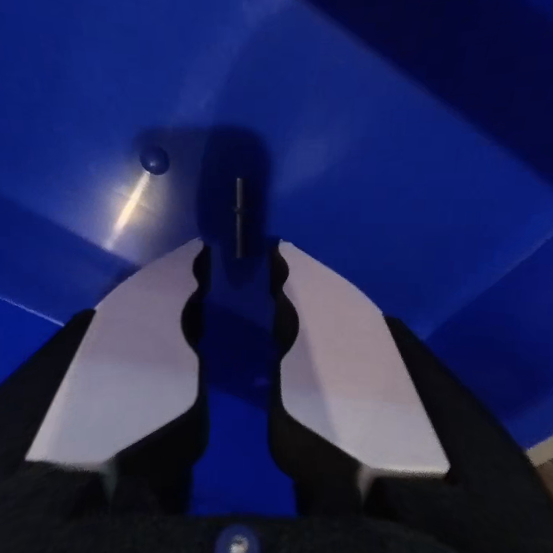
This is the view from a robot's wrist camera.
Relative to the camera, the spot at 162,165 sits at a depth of 132 millimetres.
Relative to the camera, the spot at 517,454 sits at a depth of 69 millimetres.
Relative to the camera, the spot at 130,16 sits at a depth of 109 millimetres.
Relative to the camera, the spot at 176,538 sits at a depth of 49 millimetres.
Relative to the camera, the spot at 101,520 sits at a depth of 50 millimetres.
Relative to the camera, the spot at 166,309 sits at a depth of 93 millimetres.
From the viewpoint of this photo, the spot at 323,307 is 99 millimetres away.
